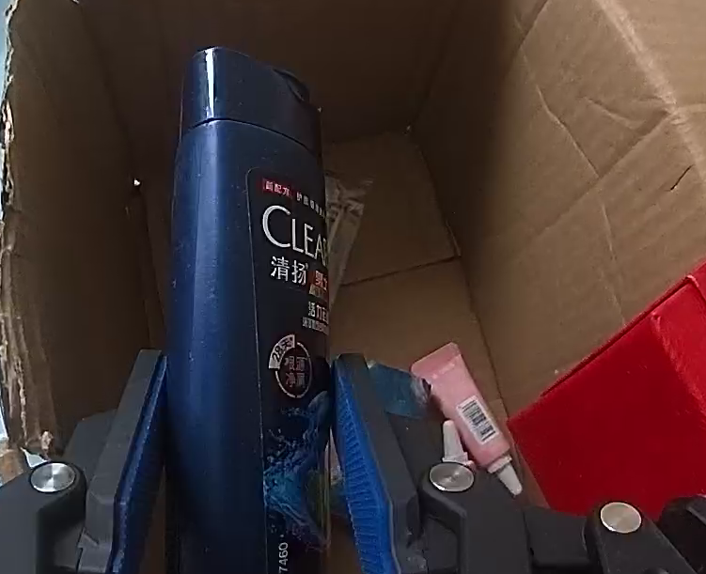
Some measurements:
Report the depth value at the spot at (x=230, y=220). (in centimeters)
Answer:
~10.7cm
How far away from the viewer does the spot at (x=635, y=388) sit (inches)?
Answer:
~4.3in
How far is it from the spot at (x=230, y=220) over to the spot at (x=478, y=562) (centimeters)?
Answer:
~7.4cm
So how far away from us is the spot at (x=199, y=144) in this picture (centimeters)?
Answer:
~11.1cm
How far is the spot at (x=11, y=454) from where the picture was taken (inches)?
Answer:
~3.5in
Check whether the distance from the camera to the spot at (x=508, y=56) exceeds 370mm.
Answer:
no
